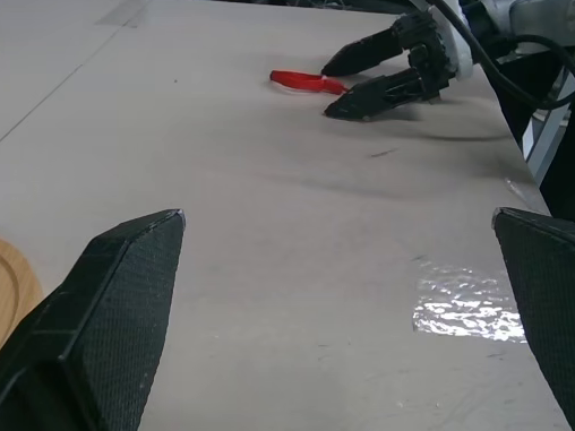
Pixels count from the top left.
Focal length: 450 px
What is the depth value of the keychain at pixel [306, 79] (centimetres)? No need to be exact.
40
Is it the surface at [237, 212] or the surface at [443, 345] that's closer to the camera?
surface at [443, 345]
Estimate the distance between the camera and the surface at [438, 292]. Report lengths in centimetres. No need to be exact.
24
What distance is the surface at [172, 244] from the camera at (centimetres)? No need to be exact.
9
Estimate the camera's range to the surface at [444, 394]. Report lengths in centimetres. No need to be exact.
20
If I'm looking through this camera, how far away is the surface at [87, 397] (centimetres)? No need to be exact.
6
